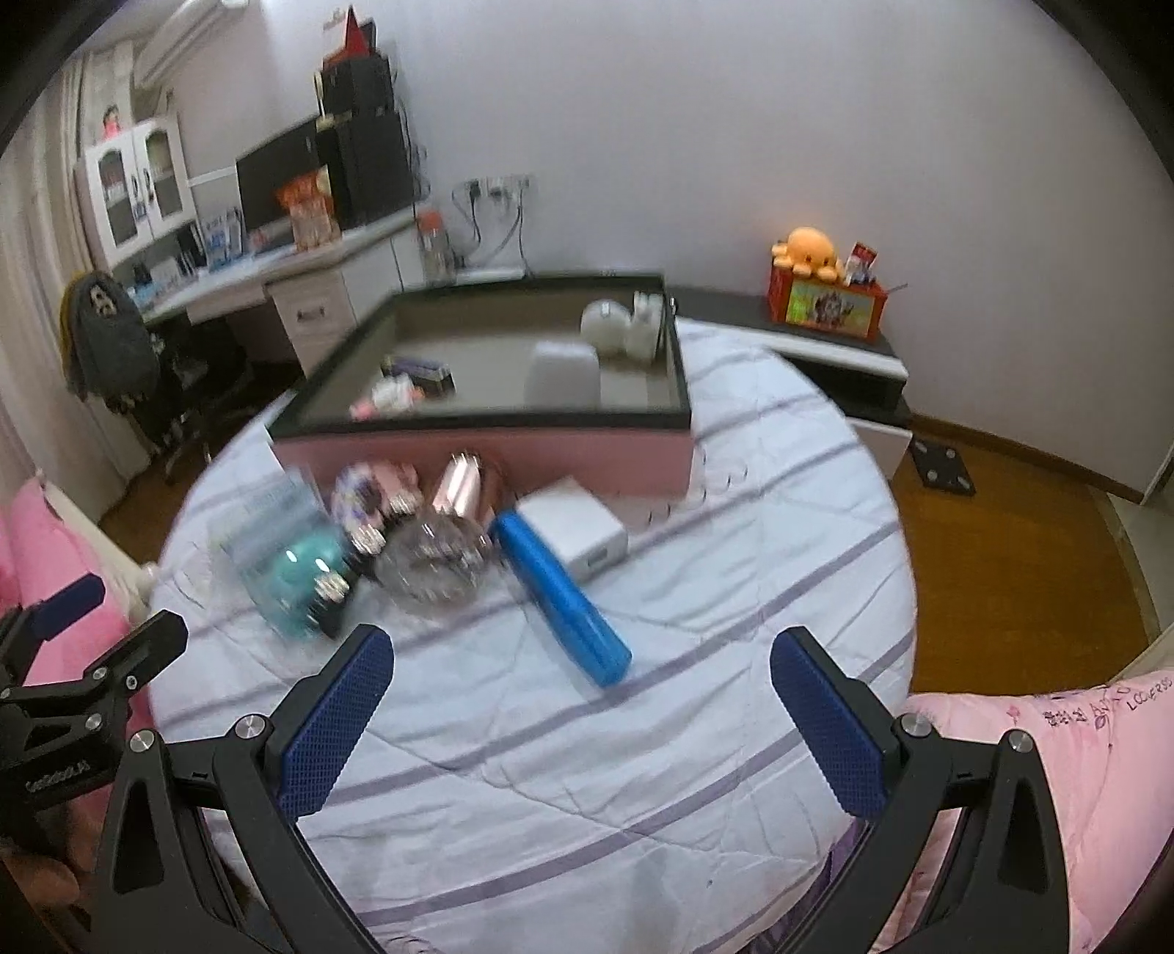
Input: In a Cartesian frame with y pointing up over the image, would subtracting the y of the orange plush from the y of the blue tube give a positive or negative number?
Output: negative
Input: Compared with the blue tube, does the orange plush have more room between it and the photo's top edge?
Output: no
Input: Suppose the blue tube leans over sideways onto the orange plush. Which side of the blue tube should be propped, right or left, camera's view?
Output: right
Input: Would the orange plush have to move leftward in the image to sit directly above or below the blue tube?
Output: yes
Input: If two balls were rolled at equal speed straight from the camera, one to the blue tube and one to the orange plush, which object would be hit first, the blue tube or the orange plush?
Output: the blue tube
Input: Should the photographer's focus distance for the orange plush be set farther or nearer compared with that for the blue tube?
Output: farther
